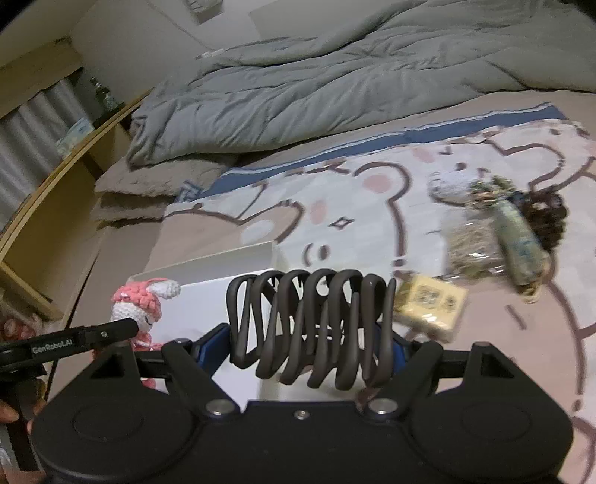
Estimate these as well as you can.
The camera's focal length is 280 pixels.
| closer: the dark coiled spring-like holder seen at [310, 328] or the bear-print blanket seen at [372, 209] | The dark coiled spring-like holder |
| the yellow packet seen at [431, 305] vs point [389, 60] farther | Point [389, 60] |
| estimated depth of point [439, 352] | 3.1 in |
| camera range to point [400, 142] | 19.1 in |
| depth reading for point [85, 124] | 28.6 in |
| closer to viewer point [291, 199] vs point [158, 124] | Point [291, 199] |
